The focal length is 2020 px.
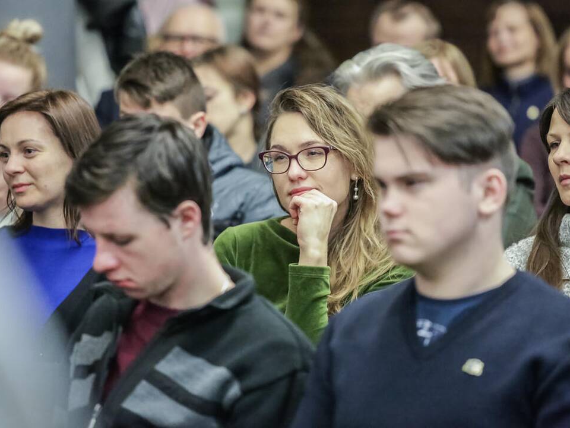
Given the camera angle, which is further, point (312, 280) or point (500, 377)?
point (312, 280)

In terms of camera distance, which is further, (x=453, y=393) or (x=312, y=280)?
(x=312, y=280)

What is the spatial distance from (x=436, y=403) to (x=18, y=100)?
2.52m

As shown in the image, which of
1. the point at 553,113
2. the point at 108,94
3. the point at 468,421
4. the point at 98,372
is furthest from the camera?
the point at 108,94

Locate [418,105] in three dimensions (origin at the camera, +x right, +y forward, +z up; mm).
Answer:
(237, 3579, 192)

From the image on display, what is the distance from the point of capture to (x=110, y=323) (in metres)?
4.10

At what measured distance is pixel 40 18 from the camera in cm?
893

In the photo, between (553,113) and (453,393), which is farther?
(553,113)

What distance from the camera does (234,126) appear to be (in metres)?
9.11

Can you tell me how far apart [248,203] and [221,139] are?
14.8 inches

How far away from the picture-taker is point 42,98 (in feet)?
18.5

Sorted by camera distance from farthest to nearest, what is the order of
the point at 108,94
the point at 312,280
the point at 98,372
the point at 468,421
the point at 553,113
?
the point at 108,94 > the point at 553,113 > the point at 312,280 > the point at 98,372 > the point at 468,421

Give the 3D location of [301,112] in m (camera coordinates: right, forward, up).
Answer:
(0.04, 5.56, 0.28)

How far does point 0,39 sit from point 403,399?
5.17 meters

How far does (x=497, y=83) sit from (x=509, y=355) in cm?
745

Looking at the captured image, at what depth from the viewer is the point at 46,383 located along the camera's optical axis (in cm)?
423

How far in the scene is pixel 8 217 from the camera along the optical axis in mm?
6986

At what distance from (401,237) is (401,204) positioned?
58mm

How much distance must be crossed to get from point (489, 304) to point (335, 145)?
1984 millimetres

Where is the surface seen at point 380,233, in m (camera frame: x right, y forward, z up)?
(0.26, 5.56, -0.05)

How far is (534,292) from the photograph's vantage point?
3552 mm

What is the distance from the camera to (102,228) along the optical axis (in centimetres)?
372

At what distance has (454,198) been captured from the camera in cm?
347
